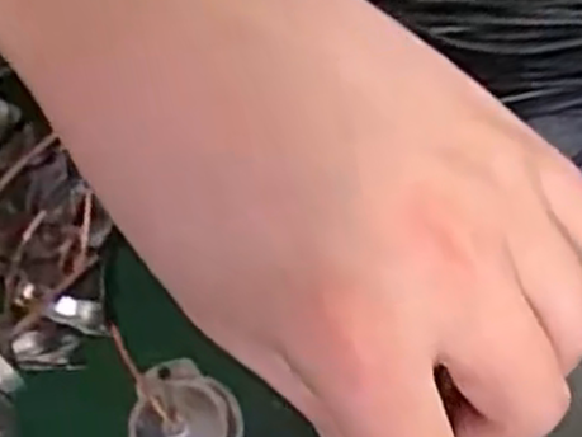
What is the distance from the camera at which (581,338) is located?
214 millimetres

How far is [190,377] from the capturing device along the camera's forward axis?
256 mm

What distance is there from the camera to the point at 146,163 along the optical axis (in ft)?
0.671

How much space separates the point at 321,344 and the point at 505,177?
52mm

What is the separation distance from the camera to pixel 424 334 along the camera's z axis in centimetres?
19.3

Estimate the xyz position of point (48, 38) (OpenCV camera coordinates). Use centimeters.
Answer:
(-4.4, -3.3, 20.6)

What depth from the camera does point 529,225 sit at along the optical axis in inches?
8.14

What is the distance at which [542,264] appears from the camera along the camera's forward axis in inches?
8.17

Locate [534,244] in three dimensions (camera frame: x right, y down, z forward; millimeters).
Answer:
(51, 5, 207)

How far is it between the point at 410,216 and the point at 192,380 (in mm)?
89

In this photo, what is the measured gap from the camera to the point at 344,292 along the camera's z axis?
187 millimetres

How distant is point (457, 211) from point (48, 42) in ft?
0.272

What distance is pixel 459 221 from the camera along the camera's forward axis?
0.195 metres

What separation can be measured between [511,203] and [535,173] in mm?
11

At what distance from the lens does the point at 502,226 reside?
202 mm

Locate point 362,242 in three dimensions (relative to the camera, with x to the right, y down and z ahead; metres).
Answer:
(0.013, 0.004, 0.187)

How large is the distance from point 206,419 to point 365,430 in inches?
2.53

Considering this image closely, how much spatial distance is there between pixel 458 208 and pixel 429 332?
0.025 meters
